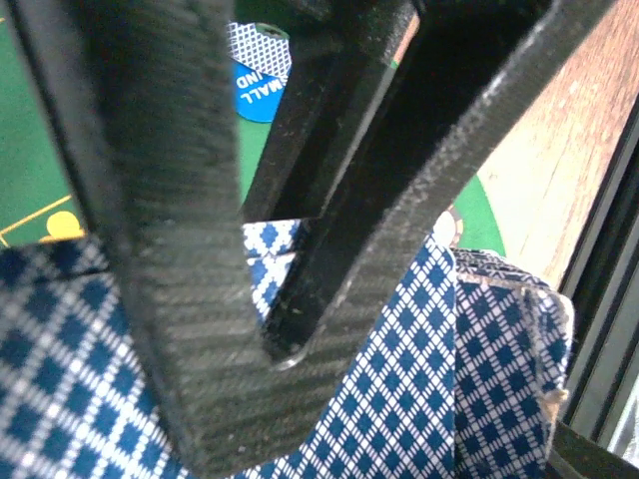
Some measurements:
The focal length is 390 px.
In this photo, of the spot at pixel column 589, row 333 and the spot at pixel column 410, row 350, the more distant one is the spot at pixel column 589, row 333.
The straight-line distance between the spot at pixel column 463, row 245 and the spot at pixel column 595, row 185 is 11.9 cm.
Depth comparison of the spot at pixel column 595, row 185 and the spot at pixel column 152, row 227: the farther is the spot at pixel column 595, row 185.
From the look of it, the spot at pixel column 505, row 453 is 6.8 cm from the camera.
The picture puts the spot at pixel column 557, row 288 at a depth of 28.8 cm.
